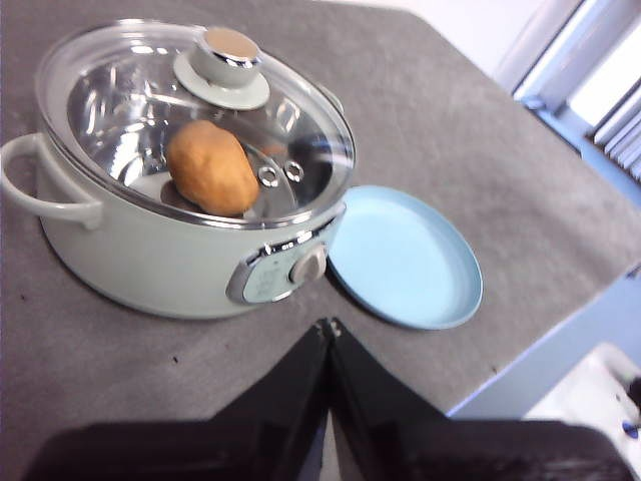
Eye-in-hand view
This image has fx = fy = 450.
Q1. For the knob near x=310, y=266 and the plate near x=399, y=258, whose distance to the camera is larger? Answer in a sentence.
A1. The plate is more distant.

Q2. How wide is the knob near x=310, y=266, so I know how far to open the claw? Round it. Answer in a sentence.
A2. That'd be about 4 cm.

Q3. Give the true size of the lid near x=118, y=85 along its longest axis. Round it. Tell me briefly.
A3. Around 24 cm, longest side.

Q4. Kindly provide the distance between the knob near x=310, y=266 and the plate near x=399, y=258. Round it. Answer in a sentence.
A4. I'd say 20 cm.

